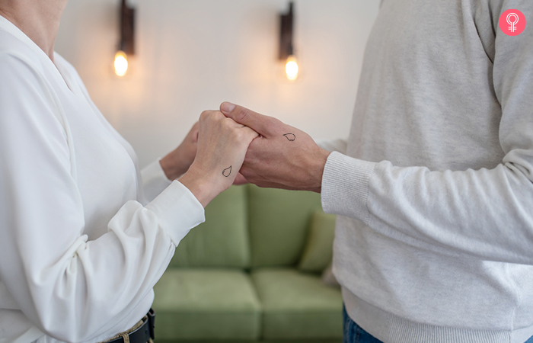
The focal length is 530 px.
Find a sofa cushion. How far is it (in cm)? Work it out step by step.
Pixel: (206, 305)
Edges: (154, 302), (260, 309)
Size in pixels = √((260 - 154)² + (309 - 302)²) = 106 px
Actual size ≈ 55.0 cm
Depth = focal length × actual size / size in pixels = 530 × 55.0 / 106 = 275.0 cm
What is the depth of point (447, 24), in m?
1.186
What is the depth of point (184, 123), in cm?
372.8
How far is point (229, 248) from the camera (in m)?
3.391
